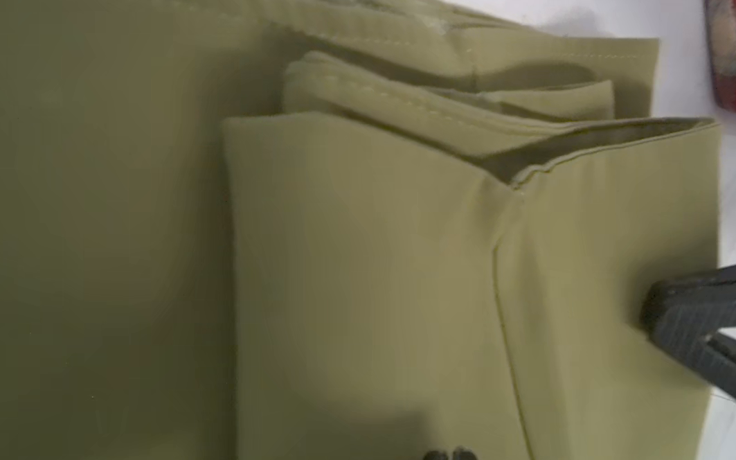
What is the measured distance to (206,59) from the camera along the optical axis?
8.7cm

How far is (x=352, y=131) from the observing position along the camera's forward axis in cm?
8.5

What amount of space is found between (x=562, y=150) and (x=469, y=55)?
36 millimetres

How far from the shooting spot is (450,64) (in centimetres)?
11.9

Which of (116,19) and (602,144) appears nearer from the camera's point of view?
(116,19)

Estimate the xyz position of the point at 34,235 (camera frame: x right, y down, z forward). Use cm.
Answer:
(-4.8, 0.0, 7.7)

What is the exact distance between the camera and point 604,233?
12.8 centimetres

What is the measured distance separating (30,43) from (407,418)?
85mm

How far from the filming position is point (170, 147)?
84 mm

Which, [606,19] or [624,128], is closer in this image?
[624,128]

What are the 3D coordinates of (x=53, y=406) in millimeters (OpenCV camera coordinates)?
(-49, 26, 84)

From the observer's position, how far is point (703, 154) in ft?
0.468

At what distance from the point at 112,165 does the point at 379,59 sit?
5.8 cm

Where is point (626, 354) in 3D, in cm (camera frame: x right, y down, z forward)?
(8.2, 3.7, 13.8)

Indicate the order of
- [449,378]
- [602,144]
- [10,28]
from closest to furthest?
[10,28] < [449,378] < [602,144]

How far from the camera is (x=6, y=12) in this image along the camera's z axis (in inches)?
2.84

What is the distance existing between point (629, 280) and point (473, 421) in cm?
6.8

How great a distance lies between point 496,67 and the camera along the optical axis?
0.425 ft

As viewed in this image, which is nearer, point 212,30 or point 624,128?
point 212,30

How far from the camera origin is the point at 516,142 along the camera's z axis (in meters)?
0.115

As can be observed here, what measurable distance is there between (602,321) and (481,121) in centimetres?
7.0

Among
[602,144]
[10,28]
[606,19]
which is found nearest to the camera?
[10,28]
